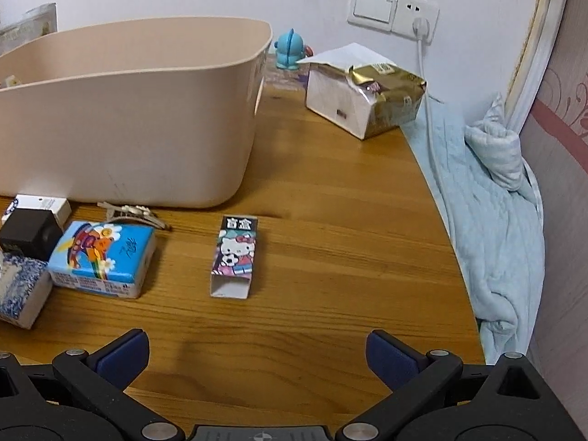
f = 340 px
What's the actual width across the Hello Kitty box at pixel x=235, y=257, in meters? 0.024m or so.
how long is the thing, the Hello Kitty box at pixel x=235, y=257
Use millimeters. I'd put the Hello Kitty box at pixel x=235, y=257 at 54mm.
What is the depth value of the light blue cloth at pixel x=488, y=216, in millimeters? It's roughly 407mm from the lens.
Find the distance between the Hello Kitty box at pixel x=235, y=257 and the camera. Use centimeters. Roughly 20.1cm.
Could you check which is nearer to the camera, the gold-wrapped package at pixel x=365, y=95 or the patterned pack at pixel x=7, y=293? Should be the patterned pack.
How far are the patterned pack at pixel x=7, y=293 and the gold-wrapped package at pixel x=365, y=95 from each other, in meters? Roughly 0.370m in a straight line.
